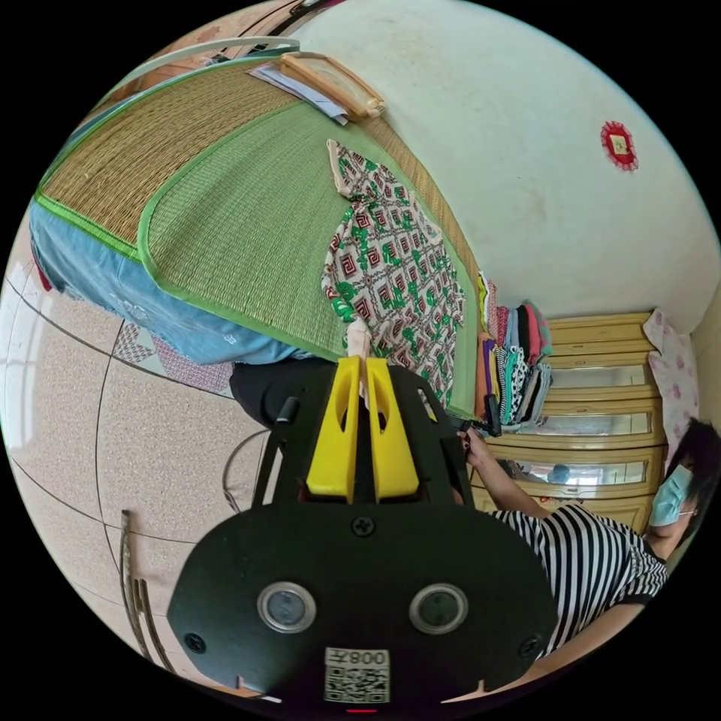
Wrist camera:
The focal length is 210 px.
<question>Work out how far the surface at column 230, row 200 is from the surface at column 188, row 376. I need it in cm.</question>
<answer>67.1 centimeters</answer>
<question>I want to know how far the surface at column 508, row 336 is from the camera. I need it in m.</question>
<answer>1.256 meters</answer>
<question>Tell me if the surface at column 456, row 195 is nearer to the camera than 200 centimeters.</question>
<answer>yes</answer>
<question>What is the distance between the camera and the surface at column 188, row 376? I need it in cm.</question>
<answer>61.4 centimeters</answer>
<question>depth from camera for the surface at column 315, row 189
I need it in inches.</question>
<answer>11.6 inches</answer>
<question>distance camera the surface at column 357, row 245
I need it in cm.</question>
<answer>37.1 centimeters</answer>
